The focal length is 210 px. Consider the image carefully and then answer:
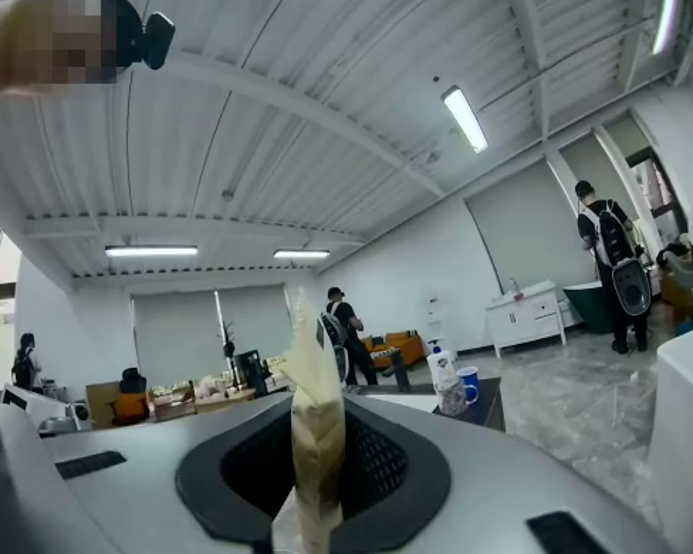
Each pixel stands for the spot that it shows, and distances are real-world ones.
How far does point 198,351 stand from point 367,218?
420.7 cm

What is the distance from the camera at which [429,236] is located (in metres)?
3.947

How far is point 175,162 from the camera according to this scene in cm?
150.9

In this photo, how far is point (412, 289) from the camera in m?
4.183

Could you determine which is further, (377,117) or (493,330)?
(493,330)

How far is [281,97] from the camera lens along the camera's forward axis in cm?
124.4

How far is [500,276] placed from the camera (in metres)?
3.152

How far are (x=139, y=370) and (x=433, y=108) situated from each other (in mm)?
5805

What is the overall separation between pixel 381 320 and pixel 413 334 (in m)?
0.819

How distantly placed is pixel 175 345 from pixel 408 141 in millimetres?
5040

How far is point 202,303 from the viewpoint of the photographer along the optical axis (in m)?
3.836

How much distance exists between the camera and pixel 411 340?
3.815 m

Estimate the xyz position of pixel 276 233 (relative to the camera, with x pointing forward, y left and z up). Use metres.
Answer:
(3.177, 1.081, 0.682)

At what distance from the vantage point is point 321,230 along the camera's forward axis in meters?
3.885

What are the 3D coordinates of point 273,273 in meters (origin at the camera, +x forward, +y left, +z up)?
(4.985, 1.765, 0.093)

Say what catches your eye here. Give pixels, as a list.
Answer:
- flat tan packet [314, 459]

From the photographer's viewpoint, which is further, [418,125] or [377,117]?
[418,125]

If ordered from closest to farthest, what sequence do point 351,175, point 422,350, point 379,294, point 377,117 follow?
point 377,117 → point 351,175 → point 422,350 → point 379,294
